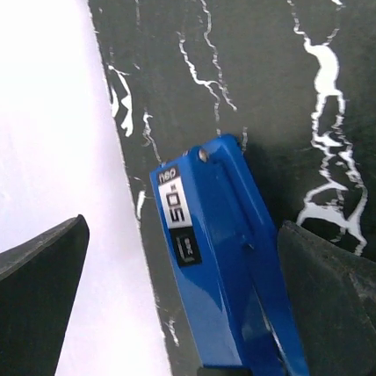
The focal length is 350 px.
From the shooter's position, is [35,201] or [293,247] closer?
[293,247]

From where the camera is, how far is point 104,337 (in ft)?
0.733

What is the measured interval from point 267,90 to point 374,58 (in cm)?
4.0

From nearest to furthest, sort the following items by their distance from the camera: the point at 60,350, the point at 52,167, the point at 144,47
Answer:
the point at 60,350 → the point at 144,47 → the point at 52,167

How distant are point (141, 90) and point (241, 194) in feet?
0.262

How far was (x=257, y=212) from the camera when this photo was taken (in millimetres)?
143

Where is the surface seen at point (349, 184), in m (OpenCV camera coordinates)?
(0.061, -0.001, 0.131)

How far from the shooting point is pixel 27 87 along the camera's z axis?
0.616ft

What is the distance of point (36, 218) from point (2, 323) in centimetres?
11.7

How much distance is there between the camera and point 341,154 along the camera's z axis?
0.129 m

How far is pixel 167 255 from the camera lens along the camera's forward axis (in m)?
0.201

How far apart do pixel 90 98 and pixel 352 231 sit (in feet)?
0.526

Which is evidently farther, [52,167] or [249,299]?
[52,167]

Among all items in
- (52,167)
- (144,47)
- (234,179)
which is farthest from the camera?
(52,167)

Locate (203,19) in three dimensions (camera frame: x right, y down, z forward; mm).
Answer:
(7, -74, 149)

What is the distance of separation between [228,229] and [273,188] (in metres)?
0.028

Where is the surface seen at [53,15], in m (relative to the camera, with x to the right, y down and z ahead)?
(-0.079, -0.102, 0.199)

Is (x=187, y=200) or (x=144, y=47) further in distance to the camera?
(x=144, y=47)

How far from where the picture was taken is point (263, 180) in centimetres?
15.1

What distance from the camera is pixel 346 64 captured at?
121mm

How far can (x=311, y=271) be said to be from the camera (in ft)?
0.358

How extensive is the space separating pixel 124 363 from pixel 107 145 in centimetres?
14.6

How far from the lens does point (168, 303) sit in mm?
212
